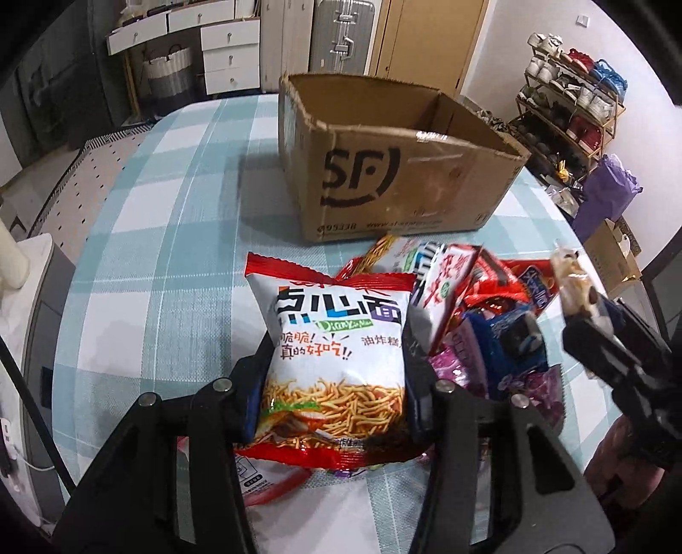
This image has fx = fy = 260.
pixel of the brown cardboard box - (384, 188)
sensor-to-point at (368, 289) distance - 10.7 cm
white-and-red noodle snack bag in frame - True
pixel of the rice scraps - No rice scraps in this image
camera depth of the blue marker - Blue marker not visible
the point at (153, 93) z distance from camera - 111.3 cm
